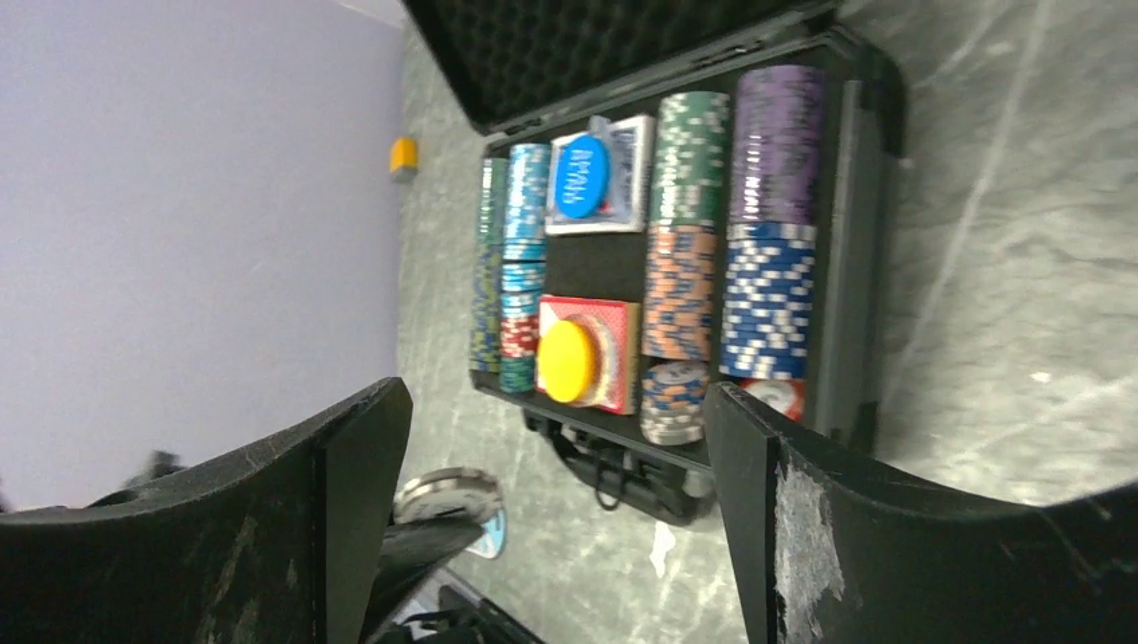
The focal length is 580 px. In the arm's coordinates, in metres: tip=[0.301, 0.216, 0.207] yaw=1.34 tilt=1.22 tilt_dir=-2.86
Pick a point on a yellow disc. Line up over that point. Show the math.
Yellow disc: at (566, 354)
Spot straight below the gripper: (912, 382)
Error right in the image ≈ -0.164 m
Error up in the image ≈ 0.015 m
Image right, in the arm's axes = (cos(yaw), sin(yaw)) = (cos(1.34), sin(1.34)) = (0.229, 0.973)
Image up, in the arm's axes = (-sin(yaw), cos(yaw)) = (-0.973, 0.229)
Move = error right × image right + error up × image up = -0.164 × (0.229, 0.973) + 0.015 × (-0.973, 0.229) = (-0.052, -0.156) m
Goal = tip + move = (0.301, 0.216) + (-0.052, -0.156) = (0.249, 0.060) m
Length of the move = √((-0.052)² + (-0.156)²) = 0.164 m
Lined up already (within 0.02 m)? 0.164 ≥ 0.02, so no
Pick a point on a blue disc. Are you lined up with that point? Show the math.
Blue disc: at (583, 164)
Spot straight below the gripper: (912, 382)
Error right in the image ≈ -0.144 m
Error up in the image ≈ 0.126 m
Image right, in the arm's axes = (cos(yaw), sin(yaw)) = (cos(1.34), sin(1.34)) = (0.229, 0.973)
Image up, in the arm's axes = (-sin(yaw), cos(yaw)) = (-0.973, 0.229)
Move = error right × image right + error up × image up = -0.144 × (0.229, 0.973) + 0.126 × (-0.973, 0.229) = (-0.156, -0.111) m
Goal = tip + move = (0.301, 0.216) + (-0.156, -0.111) = (0.145, 0.105) m
Length of the move = √((-0.156)² + (-0.111)²) = 0.191 m
Lined up (within 0.02 m)? 0.191 ≥ 0.02, so no
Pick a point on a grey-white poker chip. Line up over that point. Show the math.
Grey-white poker chip: at (456, 493)
Spot straight below the gripper: (912, 382)
Error right in the image ≈ -0.089 m
Error up in the image ≈ -0.041 m
Image right, in the arm's axes = (cos(yaw), sin(yaw)) = (cos(1.34), sin(1.34)) = (0.229, 0.973)
Image up, in the arm's axes = (-sin(yaw), cos(yaw)) = (-0.973, 0.229)
Move = error right × image right + error up × image up = -0.089 × (0.229, 0.973) + (-0.041) × (-0.973, 0.229) = (0.020, -0.096) m
Goal = tip + move = (0.301, 0.216) + (0.020, -0.096) = (0.321, 0.120) m
Length of the move = √(0.020² + (-0.096)²) = 0.098 m
Lined up already (within 0.02 m)? 0.098 ≥ 0.02, so no
